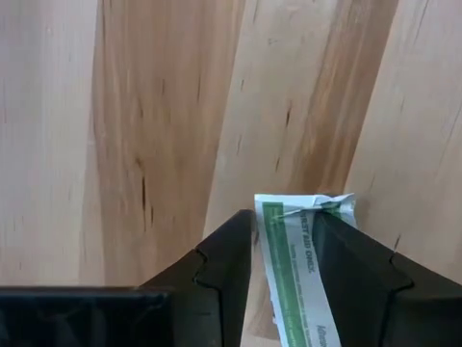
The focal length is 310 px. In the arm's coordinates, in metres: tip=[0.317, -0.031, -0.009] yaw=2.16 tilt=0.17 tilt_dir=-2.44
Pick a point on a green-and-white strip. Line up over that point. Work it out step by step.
Green-and-white strip: pixel (297, 265)
Spot straight below the gripper: (284, 230)
Offset right in the picture: about 0.003 m
Offset up in the picture: about -0.008 m
Picture right, in the arm's axes = (cos(yaw), sin(yaw)) = (cos(2.16), sin(2.16)) = (-0.556, 0.831)
Picture up, in the arm's axes = (-sin(yaw), cos(yaw)) = (-0.831, -0.556)
Move = offset right * picture right + offset up * picture up = 0.003 * (-0.556, 0.831) + (-0.008) * (-0.831, -0.556) = (0.005, 0.007) m
Target = tip + move = (0.317, -0.031) + (0.005, 0.007) = (0.322, -0.024) m
Length of the move = sqrt(0.005^2 + 0.007^2) = 0.009 m
Lined up to begin with (within 0.02 m)? 0.009 < 0.02, so yes
